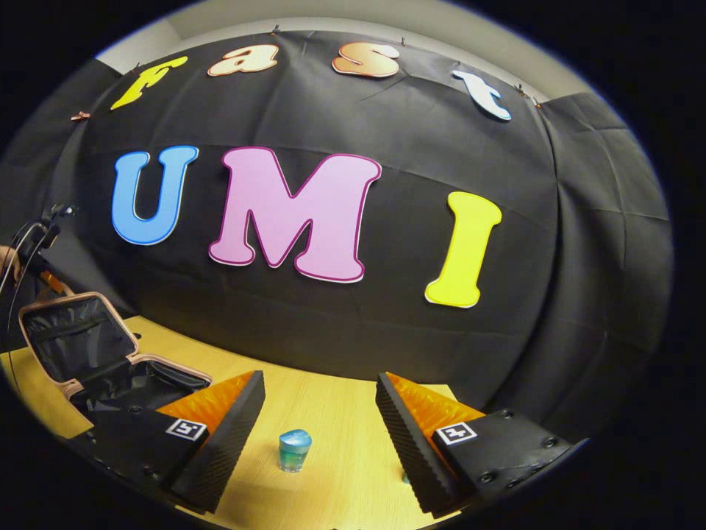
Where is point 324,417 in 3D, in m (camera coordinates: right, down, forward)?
(-0.049, 0.380, 0.413)

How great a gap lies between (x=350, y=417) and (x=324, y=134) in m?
0.73

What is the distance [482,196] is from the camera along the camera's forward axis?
0.51 m

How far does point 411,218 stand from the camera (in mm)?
497

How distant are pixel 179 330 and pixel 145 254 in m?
0.30

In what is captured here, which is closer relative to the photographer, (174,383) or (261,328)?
(174,383)

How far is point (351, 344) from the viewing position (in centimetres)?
55.3

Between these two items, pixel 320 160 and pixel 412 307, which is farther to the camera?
pixel 412 307

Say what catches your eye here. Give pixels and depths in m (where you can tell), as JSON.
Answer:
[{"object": "small pink-rimmed suitcase", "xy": [92, 353]}, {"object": "wooden table", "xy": [327, 411], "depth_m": 0.436}, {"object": "blue cap", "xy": [294, 448], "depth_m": 0.206}]

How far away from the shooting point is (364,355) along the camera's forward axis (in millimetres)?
563

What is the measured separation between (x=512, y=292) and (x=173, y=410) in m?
0.71

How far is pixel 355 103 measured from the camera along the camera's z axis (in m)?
0.46

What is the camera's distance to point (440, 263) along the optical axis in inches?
20.27

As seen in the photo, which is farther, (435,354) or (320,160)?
(435,354)

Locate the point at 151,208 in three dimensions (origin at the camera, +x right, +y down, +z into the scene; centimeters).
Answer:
(-54.1, -18.5, 44.7)

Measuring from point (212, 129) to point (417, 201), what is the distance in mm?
555

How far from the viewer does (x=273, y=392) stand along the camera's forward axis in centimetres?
46.6

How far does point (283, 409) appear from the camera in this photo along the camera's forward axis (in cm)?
41.2
